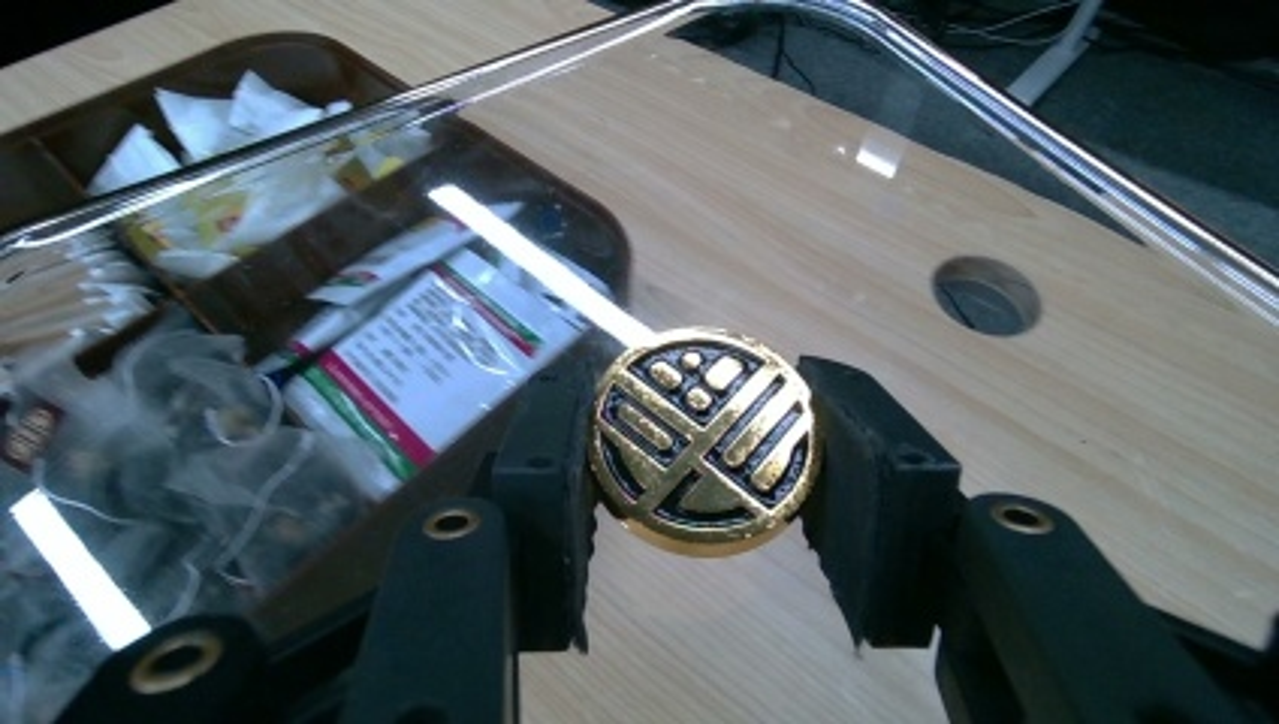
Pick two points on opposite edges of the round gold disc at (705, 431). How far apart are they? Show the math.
Actual span ≈ 3.0 cm
Opposite edges: (705, 330), (705, 553)
Apparent span = 553 − 330 = 223 px
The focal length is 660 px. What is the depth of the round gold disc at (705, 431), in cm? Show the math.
Depth = focal length × actual span / apparent span = 660 × 3.0 / 223 = 8.9 cm
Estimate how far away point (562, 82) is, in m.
0.405
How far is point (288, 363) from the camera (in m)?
0.219
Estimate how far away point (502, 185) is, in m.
0.266
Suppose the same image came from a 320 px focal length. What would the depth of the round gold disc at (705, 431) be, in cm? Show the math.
Depth = focal length × actual span / apparent span = 320 × 3.0 / 223 = 4.3 cm
